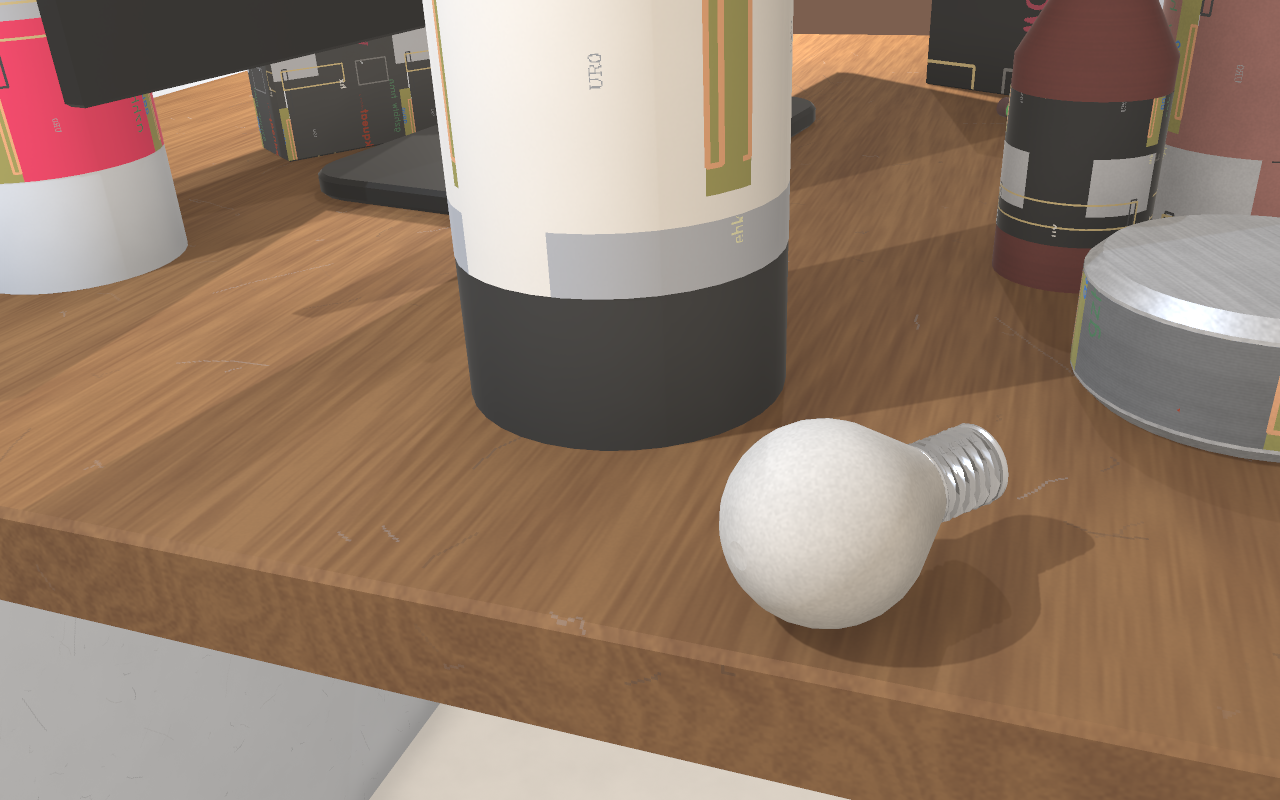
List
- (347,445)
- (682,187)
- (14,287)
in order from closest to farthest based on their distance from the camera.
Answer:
(682,187), (347,445), (14,287)

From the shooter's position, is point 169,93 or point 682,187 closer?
point 682,187

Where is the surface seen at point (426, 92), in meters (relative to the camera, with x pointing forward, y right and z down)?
(0.573, -0.112, -0.161)

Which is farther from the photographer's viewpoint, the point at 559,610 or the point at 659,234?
the point at 659,234

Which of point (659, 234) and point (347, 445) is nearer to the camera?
point (659, 234)

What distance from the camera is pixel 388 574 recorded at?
0.227m

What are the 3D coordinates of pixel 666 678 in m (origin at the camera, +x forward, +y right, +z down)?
(0.207, 0.005, 0.053)

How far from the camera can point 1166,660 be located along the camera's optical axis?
0.635 ft

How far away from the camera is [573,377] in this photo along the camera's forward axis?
0.262m

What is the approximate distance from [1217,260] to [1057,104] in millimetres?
80

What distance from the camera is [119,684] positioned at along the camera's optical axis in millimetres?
748

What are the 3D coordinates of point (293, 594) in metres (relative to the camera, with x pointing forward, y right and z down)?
(0.233, -0.074, 0.041)

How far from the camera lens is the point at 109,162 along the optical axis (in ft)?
1.255

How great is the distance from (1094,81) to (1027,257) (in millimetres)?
58

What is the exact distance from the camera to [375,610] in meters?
0.227

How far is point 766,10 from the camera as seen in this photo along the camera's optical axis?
239mm

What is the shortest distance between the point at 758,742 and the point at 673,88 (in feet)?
0.440

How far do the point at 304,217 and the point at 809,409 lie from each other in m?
0.266

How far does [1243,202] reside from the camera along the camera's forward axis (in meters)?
0.352

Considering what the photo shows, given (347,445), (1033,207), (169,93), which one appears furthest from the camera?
(169,93)

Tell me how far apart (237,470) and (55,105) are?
17.9 cm

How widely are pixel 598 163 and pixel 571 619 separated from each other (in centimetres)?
9.7

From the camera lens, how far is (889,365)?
1.005 feet
